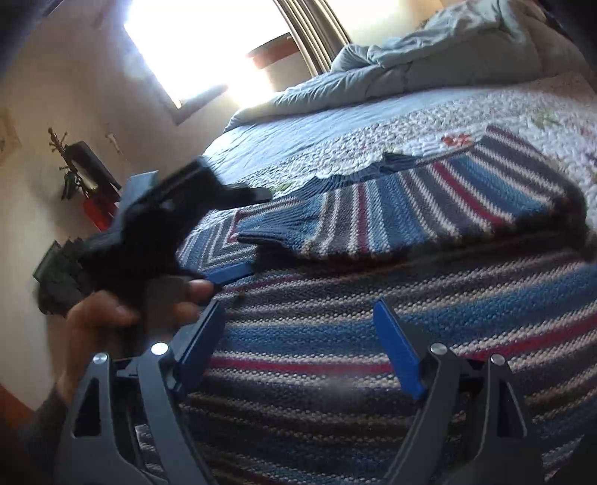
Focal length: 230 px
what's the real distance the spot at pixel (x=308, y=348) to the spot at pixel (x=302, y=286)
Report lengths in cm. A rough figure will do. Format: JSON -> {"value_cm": 7}
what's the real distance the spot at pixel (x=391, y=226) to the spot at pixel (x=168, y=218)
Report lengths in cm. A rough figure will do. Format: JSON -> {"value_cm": 19}
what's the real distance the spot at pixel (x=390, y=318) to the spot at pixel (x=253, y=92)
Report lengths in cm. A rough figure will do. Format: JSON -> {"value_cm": 208}
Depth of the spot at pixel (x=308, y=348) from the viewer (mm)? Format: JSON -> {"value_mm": 165}
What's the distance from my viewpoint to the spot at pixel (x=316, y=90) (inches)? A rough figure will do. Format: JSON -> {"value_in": 30}
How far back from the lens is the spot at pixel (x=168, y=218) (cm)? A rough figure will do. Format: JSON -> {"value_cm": 14}
